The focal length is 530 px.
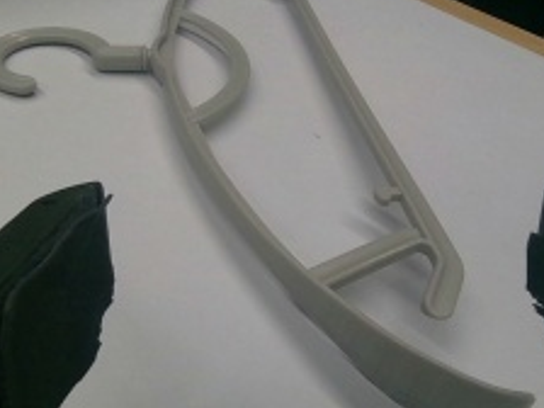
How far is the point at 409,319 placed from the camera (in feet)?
0.631

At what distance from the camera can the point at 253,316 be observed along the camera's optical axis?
181mm

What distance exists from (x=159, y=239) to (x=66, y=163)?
0.183 feet

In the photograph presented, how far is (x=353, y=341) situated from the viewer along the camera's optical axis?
0.169 meters

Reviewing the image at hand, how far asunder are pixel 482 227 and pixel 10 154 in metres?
0.205

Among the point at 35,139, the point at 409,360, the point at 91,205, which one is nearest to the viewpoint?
the point at 91,205

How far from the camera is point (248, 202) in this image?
0.220 meters

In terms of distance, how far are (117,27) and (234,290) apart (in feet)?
0.647

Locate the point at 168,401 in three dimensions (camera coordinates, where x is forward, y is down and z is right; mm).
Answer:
(156, 57, -30)

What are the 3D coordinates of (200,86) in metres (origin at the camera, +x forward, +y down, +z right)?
(0.278, -0.063, -0.038)

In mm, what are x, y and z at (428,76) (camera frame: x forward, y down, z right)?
(332, -82, 100)

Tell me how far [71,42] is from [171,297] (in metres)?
0.173

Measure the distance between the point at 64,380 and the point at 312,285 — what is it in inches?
4.29

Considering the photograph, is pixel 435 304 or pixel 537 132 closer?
pixel 435 304

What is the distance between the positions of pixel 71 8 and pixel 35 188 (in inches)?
6.37

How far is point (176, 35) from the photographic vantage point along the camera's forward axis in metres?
0.314

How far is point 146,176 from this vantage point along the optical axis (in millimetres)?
222

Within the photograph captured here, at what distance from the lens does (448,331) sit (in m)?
0.191

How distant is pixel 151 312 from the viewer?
17.6 centimetres

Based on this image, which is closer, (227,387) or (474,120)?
(227,387)

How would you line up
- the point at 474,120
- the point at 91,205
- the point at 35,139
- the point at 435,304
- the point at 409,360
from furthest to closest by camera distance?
the point at 474,120 > the point at 35,139 > the point at 435,304 > the point at 409,360 > the point at 91,205

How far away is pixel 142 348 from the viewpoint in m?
0.166

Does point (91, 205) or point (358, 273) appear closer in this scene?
point (91, 205)
